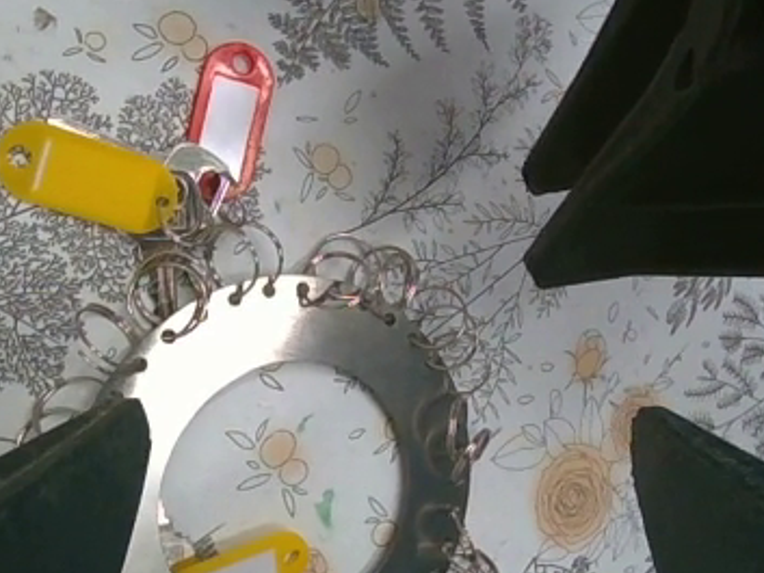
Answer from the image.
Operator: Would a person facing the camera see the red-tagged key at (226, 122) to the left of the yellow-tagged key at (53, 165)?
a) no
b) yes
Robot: b
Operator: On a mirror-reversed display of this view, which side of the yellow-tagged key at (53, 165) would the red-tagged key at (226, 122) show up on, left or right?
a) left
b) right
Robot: a
